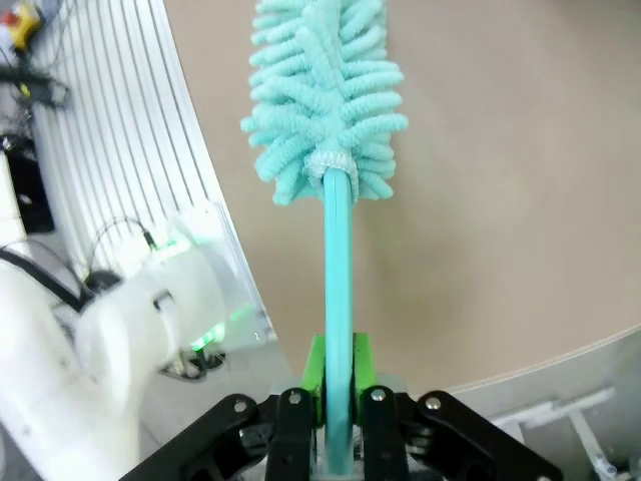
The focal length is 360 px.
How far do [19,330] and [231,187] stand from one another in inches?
10.44

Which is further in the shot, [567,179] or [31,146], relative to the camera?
[31,146]

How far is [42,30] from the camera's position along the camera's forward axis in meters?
0.524

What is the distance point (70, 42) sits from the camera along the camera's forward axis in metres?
0.529

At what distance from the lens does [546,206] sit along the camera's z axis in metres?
0.315

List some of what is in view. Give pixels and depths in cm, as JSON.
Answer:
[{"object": "teal duster", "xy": [327, 89], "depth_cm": 12.7}]

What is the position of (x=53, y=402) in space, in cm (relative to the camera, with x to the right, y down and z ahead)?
(-23.6, 13.7, 23.9)

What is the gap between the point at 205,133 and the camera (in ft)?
1.223

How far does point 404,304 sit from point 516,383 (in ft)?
4.128

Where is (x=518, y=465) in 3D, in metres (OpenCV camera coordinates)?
(0.049, 0.053, 0.068)

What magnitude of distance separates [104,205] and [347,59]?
2.031 ft

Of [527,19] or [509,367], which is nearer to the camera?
[527,19]

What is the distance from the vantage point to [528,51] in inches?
11.00

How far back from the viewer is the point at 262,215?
38.3cm

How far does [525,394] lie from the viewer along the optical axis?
1.273m

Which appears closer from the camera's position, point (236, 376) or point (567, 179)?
point (567, 179)

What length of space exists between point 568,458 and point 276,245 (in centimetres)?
191.7

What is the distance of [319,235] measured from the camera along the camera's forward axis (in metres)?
0.375
